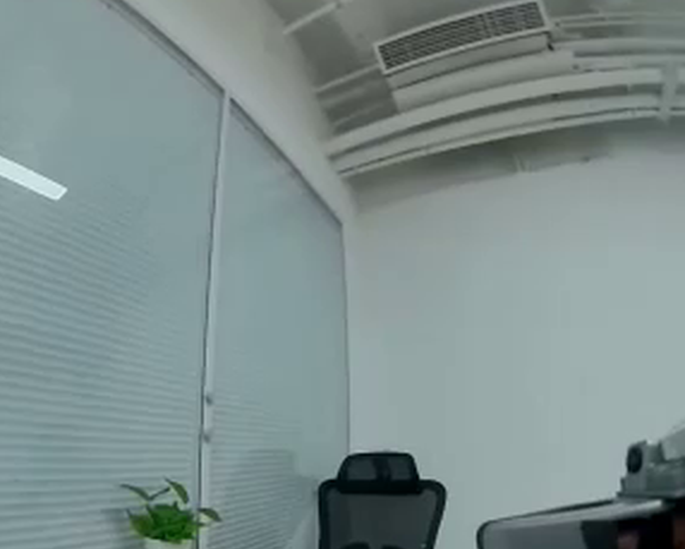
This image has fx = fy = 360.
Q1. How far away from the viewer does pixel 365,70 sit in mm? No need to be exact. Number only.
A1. 2260

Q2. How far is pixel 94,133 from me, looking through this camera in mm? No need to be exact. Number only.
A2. 789

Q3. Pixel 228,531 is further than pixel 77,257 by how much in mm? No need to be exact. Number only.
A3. 146

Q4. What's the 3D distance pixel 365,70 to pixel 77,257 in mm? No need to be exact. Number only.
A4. 2111

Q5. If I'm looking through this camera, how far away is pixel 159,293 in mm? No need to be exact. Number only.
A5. 856

